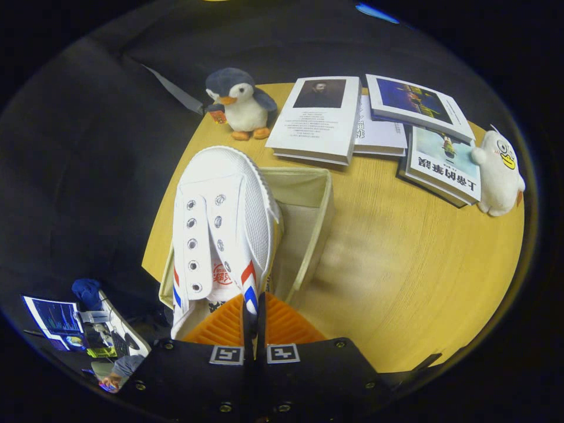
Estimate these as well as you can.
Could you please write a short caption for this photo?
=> Gripper holding a shoe above a bin
Let me know the depth of the cream fabric storage box at (311, 206).
=> 36.0 centimeters
What's the depth to the point at (371, 260)?
=> 32.2 centimeters
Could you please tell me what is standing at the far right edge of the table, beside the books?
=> A white plush toy
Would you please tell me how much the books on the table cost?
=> I'm afraid I can't tell the books' price from this photo.
Is the distance from the camera to the white canvas shoe at (220, 229) greater than the distance to the plush penguin at (241, 106)?
=> no
What's the depth of the point at (401, 271) in this frame?
=> 29.5 centimeters
